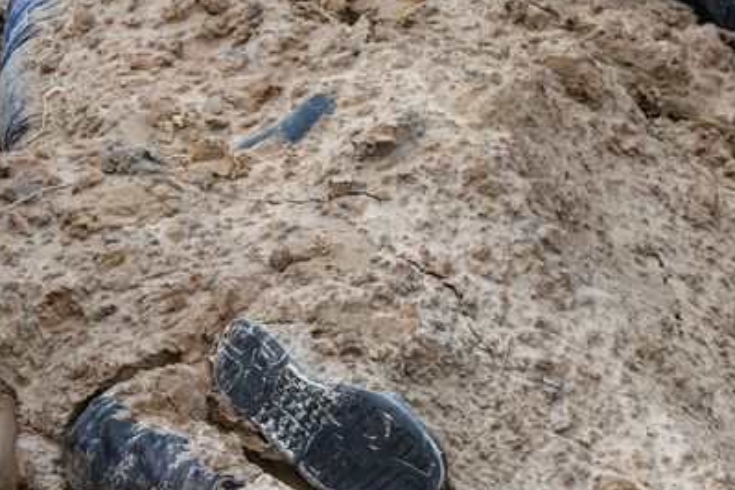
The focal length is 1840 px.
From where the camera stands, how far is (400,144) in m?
2.97

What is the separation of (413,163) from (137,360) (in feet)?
1.91

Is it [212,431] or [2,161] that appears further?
[2,161]

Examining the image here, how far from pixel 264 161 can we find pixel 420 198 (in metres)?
0.30

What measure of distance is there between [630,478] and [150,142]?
1054mm

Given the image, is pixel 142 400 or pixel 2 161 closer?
pixel 142 400

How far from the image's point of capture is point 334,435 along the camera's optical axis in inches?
96.7

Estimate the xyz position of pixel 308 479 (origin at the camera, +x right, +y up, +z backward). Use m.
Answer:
(-0.08, -0.31, -2.44)

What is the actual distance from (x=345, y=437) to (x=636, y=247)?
84 centimetres

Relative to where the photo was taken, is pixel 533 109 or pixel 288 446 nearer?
pixel 288 446

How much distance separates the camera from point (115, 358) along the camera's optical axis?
2.65 metres

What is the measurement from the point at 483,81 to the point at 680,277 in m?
0.47

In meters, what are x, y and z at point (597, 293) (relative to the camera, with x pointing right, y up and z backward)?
(0.36, -0.08, -2.84)

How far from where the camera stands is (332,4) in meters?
3.42

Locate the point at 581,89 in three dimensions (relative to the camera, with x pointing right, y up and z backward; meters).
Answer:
(0.39, 0.29, -3.36)

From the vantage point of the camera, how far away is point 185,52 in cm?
337

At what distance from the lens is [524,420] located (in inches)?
103

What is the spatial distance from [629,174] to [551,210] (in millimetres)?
387

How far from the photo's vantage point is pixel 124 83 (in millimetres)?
3284

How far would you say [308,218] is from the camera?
2872mm

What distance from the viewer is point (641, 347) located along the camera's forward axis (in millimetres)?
2799
